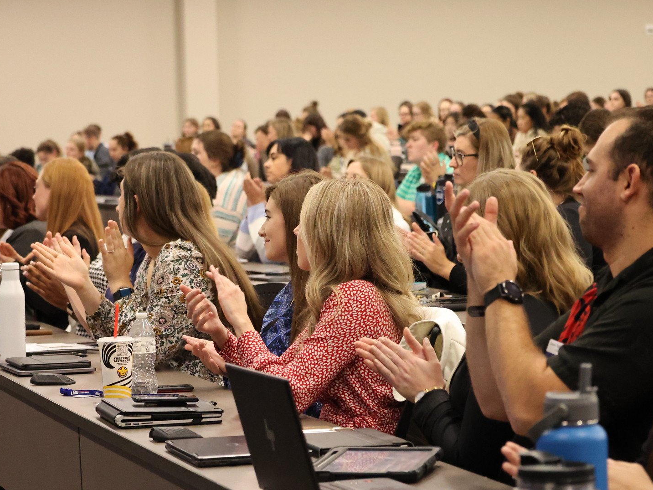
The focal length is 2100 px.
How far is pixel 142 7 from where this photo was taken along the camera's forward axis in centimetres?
2870

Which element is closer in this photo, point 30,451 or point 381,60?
point 30,451

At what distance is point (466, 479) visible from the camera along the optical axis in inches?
135

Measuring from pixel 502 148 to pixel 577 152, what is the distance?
2.28m

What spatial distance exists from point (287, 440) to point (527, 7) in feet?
90.6

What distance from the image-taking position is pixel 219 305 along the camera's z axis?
19.4 feet

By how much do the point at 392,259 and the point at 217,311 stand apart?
1.01m

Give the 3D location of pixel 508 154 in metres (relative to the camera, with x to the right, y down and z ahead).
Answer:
(0.78, -0.39, 9.02)

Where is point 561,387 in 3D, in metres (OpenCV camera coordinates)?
(0.37, 0.22, 3.29)

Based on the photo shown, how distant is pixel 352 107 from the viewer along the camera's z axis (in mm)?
30128

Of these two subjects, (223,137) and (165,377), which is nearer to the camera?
(165,377)

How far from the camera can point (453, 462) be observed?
3.92 m

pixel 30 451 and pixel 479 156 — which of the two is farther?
pixel 479 156

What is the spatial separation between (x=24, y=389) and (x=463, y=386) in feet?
4.46

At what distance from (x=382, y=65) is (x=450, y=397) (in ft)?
85.5

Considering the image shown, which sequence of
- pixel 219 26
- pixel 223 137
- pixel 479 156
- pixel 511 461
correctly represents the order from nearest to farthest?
1. pixel 511 461
2. pixel 479 156
3. pixel 223 137
4. pixel 219 26

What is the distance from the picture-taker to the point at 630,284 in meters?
3.41

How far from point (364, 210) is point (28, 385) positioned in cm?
96

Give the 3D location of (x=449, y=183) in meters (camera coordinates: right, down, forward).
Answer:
(0.22, -0.11, 3.77)

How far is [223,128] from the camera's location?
29.3 m

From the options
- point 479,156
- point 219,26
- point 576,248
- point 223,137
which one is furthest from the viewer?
point 219,26

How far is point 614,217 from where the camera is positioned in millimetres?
3562

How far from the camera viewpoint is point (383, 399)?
479 centimetres
